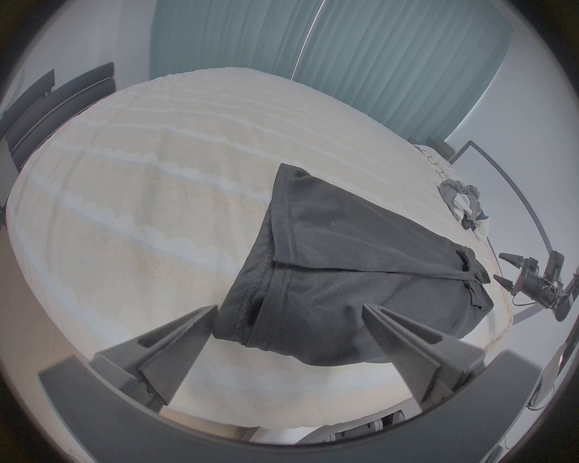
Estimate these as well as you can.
Which is further off, the spot at column 224, row 198 or the spot at column 256, row 114? Return JSON.
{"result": "spot at column 256, row 114"}
Which of these is closer to the viewer: the spot at column 267, row 133 or the spot at column 197, row 213? Return JSON.
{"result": "spot at column 197, row 213"}
how far away is the spot at column 240, row 221 from the camera in this shot
Use cm. No need to be exact. Return JSON.
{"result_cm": 13}
Can you tell how far the spot at column 172, row 180 is from the camera, in cm? No need to be exact. Return JSON.
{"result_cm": 13}
